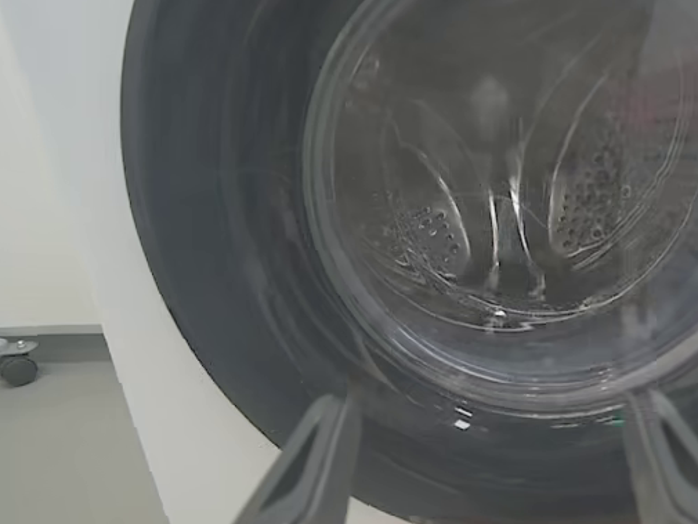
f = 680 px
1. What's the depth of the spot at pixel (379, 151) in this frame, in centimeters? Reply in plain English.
I'd estimate 44.9 cm.
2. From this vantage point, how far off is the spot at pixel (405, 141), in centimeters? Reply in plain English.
It's about 44.9 cm away.
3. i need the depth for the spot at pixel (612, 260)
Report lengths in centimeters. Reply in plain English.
Roughly 46.0 cm.
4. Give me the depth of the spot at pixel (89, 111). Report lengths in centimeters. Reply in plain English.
I'd estimate 42.9 cm.
